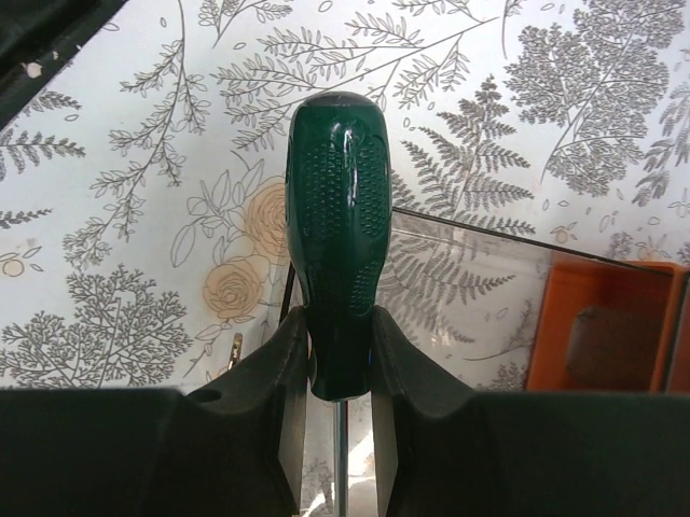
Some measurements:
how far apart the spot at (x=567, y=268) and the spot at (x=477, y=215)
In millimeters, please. about 61 millimeters
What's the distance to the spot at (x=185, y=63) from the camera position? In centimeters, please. about 19.0 centimeters
